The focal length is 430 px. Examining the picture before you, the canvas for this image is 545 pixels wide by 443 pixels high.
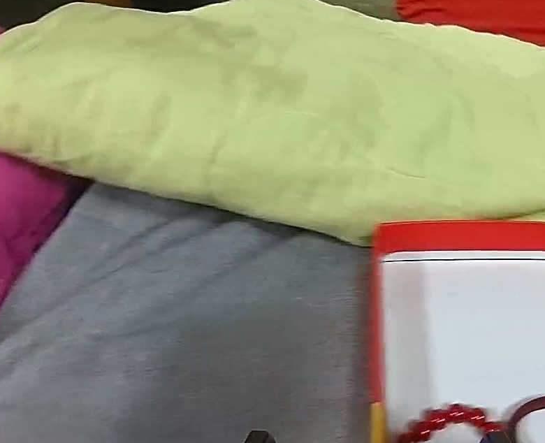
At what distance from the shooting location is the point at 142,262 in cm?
30.6

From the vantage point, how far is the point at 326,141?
0.265 m

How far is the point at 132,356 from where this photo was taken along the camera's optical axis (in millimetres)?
241

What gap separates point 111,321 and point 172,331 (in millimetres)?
50

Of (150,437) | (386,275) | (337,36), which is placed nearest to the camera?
(150,437)

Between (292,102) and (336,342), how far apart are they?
157 mm

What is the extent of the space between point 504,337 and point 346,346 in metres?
0.087

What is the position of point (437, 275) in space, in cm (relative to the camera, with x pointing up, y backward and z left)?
(-3.1, -24.3, -9.9)

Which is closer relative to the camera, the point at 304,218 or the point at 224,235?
the point at 304,218

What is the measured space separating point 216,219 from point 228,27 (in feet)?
0.740

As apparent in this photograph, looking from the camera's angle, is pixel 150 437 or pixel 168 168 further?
pixel 168 168

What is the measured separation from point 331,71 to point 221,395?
238 millimetres

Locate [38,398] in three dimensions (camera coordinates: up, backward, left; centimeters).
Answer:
(-9.7, -22.8, 15.5)

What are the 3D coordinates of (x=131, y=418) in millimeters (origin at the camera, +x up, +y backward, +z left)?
(-99, -206, 82)

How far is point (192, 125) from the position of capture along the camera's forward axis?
27.2 centimetres

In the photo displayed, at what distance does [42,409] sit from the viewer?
221 millimetres

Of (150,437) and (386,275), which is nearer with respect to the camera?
(150,437)

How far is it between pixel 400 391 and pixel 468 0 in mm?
699

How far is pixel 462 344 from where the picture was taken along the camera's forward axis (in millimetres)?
201

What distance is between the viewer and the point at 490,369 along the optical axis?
0.184 metres

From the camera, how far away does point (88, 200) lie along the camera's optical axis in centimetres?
36.3

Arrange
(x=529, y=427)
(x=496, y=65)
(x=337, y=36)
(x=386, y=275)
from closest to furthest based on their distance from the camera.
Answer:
(x=529, y=427) → (x=386, y=275) → (x=496, y=65) → (x=337, y=36)

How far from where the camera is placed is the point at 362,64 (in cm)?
31.4
